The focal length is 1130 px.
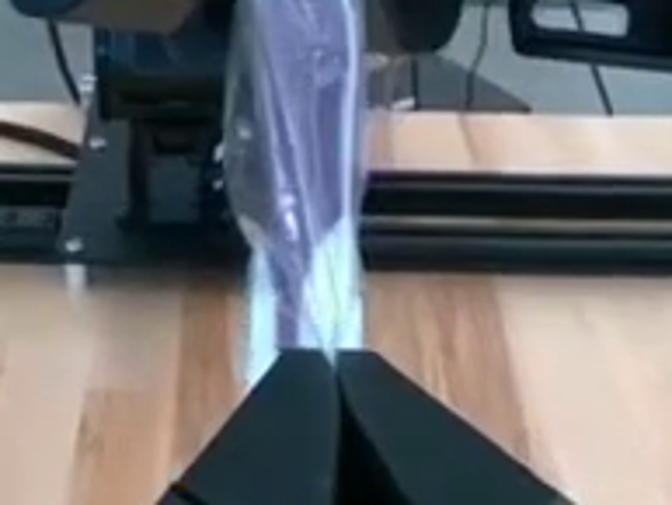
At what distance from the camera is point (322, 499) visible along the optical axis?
0.07m

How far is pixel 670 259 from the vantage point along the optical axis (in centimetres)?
63.9

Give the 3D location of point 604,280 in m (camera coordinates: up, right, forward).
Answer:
(-0.014, 0.143, 0.633)

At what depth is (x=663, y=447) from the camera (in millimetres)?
534

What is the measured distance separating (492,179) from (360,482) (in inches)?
23.46

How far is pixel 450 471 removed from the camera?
0.08 meters

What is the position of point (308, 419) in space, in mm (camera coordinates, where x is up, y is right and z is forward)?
(-13, -2, 88)

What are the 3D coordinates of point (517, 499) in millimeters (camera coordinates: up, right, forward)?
(-16, 11, 75)

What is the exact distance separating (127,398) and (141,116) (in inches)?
5.74

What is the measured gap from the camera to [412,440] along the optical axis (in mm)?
85

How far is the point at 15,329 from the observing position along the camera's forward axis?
22.07 inches

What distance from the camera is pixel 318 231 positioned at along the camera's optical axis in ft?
0.40

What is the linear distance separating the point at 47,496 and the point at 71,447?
29 millimetres

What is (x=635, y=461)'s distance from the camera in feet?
1.73

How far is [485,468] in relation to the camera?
80 mm
